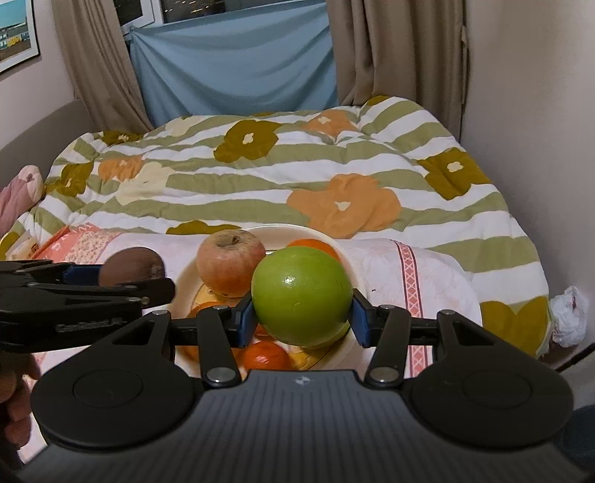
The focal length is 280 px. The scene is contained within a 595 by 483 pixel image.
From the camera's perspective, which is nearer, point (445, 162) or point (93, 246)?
point (93, 246)

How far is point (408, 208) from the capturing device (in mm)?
621

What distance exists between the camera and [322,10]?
1.017 metres

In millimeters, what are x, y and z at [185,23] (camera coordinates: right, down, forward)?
(-613, -1097, 1070)

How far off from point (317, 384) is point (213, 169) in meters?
0.875

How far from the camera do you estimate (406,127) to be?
2.889 feet

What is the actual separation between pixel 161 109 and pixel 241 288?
5.235 feet

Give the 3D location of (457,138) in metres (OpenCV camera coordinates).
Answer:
(0.778, -0.457, 1.163)

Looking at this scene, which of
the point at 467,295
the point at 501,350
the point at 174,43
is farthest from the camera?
the point at 174,43

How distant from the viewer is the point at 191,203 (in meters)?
0.758

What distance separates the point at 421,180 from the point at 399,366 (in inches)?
27.76

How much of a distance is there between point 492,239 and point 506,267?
0.070 metres

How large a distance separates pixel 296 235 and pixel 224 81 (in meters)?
1.331

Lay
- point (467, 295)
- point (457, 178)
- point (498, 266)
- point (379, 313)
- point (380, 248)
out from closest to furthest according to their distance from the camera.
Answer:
point (379, 313) → point (467, 295) → point (380, 248) → point (498, 266) → point (457, 178)

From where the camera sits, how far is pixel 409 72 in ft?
3.215

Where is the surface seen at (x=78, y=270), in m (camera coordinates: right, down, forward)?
(-0.183, 0.033, 0.172)

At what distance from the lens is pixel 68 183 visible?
86.3 centimetres

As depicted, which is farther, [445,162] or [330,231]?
[445,162]

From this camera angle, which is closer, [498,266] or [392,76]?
[498,266]

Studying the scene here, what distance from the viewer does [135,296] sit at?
129 mm

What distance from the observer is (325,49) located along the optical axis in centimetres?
115.9

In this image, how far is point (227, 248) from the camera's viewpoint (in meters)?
0.251

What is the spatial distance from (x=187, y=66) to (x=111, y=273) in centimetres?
149.7
